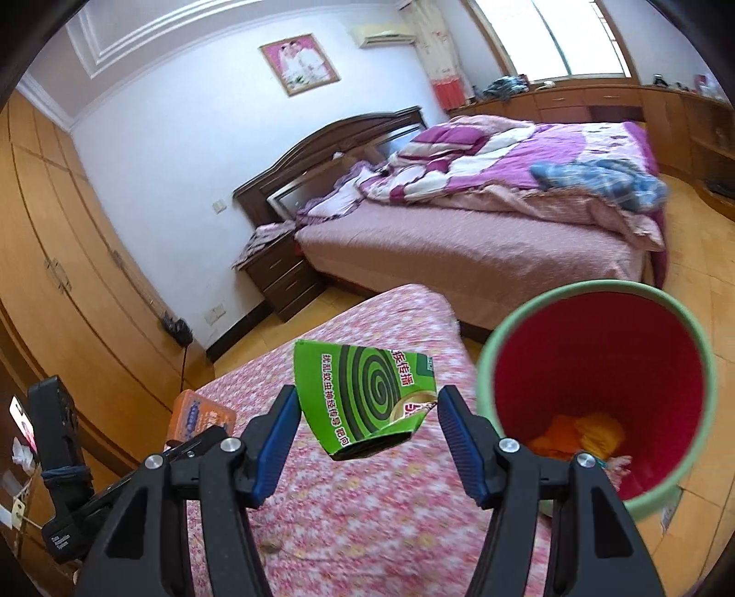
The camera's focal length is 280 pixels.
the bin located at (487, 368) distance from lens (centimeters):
23.2
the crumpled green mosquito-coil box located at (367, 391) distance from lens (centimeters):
11.8
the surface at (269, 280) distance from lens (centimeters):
183.4
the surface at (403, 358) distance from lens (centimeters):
12.9
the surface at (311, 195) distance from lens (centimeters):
203.7
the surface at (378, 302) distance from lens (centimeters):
46.5
